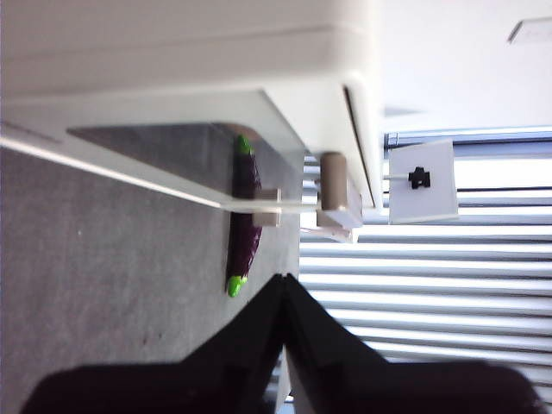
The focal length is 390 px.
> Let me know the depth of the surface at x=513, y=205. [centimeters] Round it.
167
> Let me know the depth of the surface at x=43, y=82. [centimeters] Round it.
12
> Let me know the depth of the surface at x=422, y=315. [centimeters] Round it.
176
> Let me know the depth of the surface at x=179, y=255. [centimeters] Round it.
41
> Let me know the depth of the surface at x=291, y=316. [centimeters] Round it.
11
